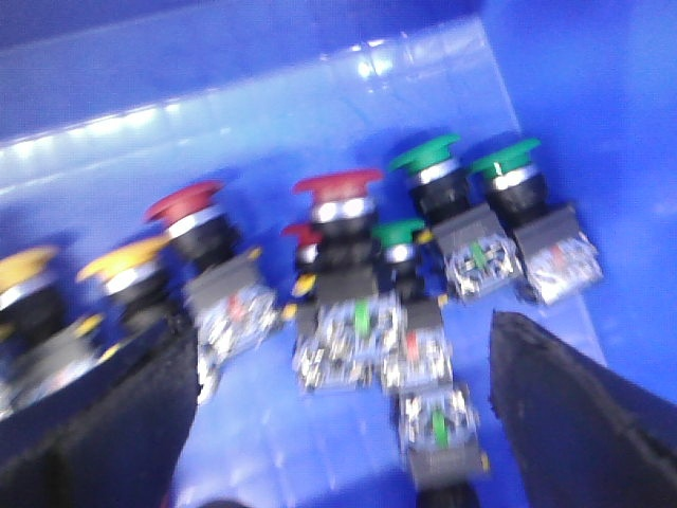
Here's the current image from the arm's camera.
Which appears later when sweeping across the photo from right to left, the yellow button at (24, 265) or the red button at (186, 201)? The yellow button
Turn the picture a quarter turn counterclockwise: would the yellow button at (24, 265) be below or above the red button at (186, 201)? Below
